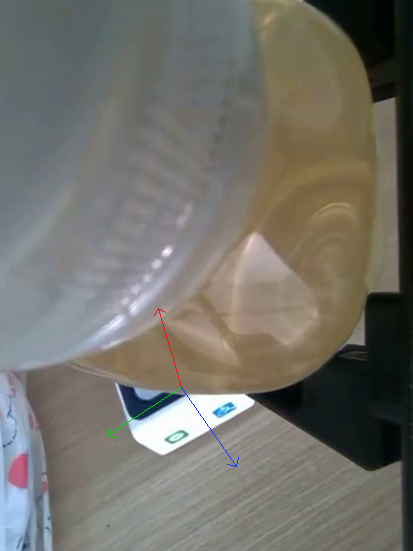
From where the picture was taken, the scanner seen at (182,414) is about 28.9 cm away.
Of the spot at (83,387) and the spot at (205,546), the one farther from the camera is the spot at (83,387).
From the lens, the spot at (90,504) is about 32.8 cm away.
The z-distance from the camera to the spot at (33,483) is 32.2 cm.
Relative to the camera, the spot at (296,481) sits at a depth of 28.4 cm.
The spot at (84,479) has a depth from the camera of 34.2 cm.
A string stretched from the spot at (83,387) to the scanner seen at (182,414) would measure 15.8 cm.
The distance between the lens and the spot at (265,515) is 27.9 cm.
